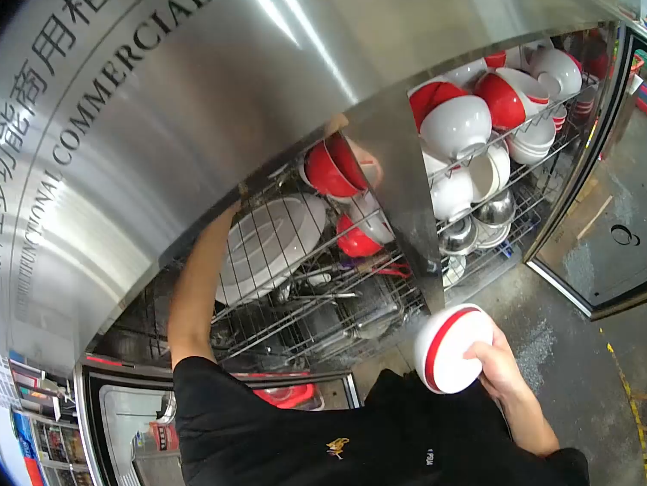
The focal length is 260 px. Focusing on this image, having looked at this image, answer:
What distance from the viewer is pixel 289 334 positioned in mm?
1032

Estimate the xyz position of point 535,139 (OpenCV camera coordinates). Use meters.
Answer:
(0.492, -0.251, 0.433)

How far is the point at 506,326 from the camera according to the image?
1161 mm

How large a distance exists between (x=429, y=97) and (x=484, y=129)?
0.316 feet

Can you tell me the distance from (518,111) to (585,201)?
158.0cm

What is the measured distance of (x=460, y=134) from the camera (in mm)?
322

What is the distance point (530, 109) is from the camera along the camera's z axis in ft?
0.92

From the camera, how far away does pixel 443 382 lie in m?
0.29

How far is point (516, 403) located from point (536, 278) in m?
1.31

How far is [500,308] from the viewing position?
1.21 meters

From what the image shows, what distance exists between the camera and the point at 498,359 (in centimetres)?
25.6

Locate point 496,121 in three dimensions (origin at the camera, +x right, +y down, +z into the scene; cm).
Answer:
(29.5, -21.6, 35.0)

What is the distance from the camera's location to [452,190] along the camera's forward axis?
0.43m

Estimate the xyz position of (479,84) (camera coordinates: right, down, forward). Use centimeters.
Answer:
(25.8, -27.5, 33.0)

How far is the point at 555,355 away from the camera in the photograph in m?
0.92
